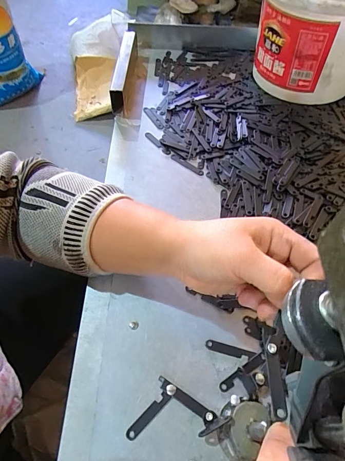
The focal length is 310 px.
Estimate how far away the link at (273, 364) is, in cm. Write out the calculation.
Opposite edges: (271, 327), (279, 421)
Actual size ≈ 6.1 cm
Size in pixels = sqrt((279 - 271)^2 + (421 - 327)^2) = 94 px
Depth = focal length * actual size / size in pixels = 310 * 6.1 / 94 = 20.1 cm
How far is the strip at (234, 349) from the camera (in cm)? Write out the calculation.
Opposite edges: (205, 343), (252, 356)
Actual size ≈ 4.5 cm
Size in pixels = sqrt((252 - 205)^2 + (356 - 343)^2) = 49 px
Depth = focal length * actual size / size in pixels = 310 * 4.5 / 49 = 28.5 cm
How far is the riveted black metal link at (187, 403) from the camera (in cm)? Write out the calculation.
Opposite edges: (159, 376), (227, 422)
Actual size ≈ 6.7 cm
Size in pixels = sqrt((227 - 159)^2 + (422 - 376)^2) = 82 px
Depth = focal length * actual size / size in pixels = 310 * 6.7 / 82 = 25.3 cm
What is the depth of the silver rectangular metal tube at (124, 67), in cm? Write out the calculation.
Opposite edges: (133, 31), (113, 112)
Actual size ≈ 13.3 cm
Size in pixels = sqrt((133 - 113)^2 + (112 - 31)^2) = 83 px
Depth = focal length * actual size / size in pixels = 310 * 13.3 / 83 = 49.7 cm
